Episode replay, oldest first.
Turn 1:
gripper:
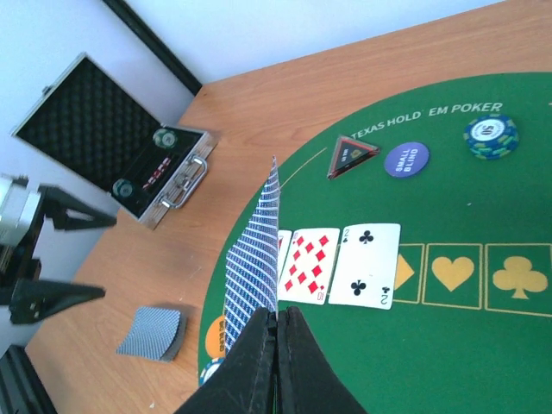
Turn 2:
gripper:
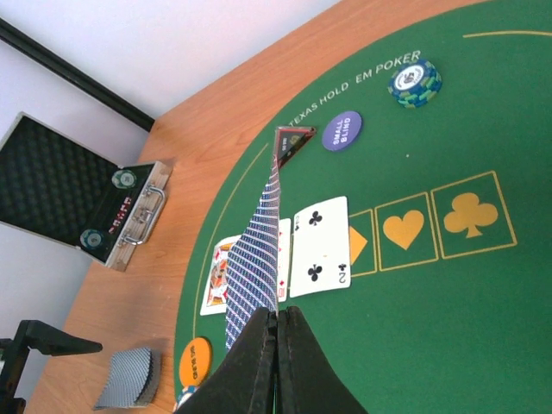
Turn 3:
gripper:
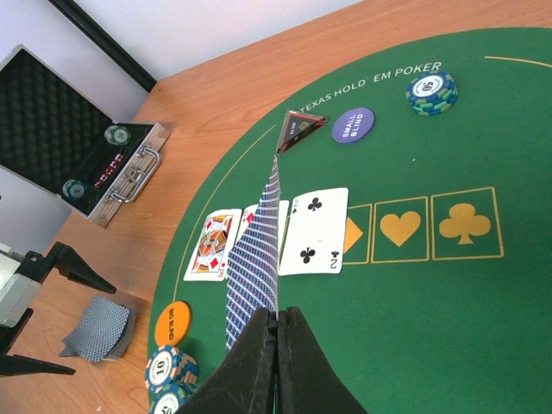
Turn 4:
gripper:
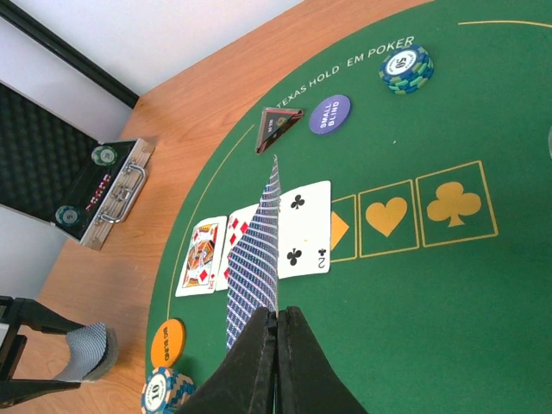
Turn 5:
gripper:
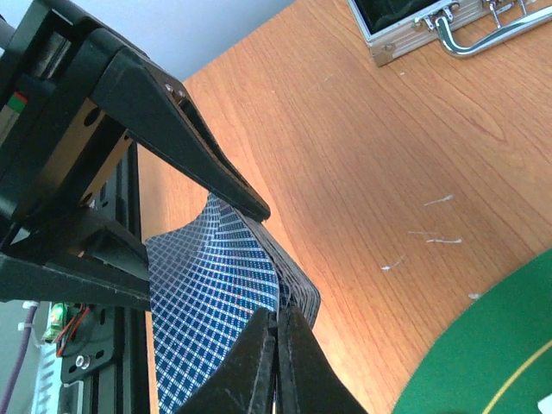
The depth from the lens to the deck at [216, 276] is 12 centimeters.
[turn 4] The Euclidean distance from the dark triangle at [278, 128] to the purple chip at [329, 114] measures 6 centimeters.
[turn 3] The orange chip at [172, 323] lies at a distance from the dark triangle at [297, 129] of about 25 centimeters.
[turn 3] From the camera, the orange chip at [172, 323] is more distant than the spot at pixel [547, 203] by 13 centimeters.
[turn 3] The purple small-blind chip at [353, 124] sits 35 centimeters from the camera.
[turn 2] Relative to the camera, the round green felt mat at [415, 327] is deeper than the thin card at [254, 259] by 9 centimeters.
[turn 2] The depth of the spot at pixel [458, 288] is 21 centimeters.
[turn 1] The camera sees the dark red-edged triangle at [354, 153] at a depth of 41 centimeters.
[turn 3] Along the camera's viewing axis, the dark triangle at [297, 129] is 40 centimeters out.
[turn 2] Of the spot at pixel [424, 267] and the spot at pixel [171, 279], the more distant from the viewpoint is the spot at pixel [171, 279].
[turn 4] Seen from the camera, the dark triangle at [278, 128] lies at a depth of 37 centimeters.
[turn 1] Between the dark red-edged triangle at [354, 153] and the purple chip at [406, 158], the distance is 7 centimeters.
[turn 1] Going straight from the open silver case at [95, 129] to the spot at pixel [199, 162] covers 26 centimeters.
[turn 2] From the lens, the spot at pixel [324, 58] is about 44 centimeters away.
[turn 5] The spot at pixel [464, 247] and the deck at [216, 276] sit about 16 centimeters from each other.
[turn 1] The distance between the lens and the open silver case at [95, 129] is 69 centimeters.
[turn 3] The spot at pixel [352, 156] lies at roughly 34 centimeters from the camera.
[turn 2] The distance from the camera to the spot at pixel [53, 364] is 61 centimeters.
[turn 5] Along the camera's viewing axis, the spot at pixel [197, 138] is 12 centimeters out.
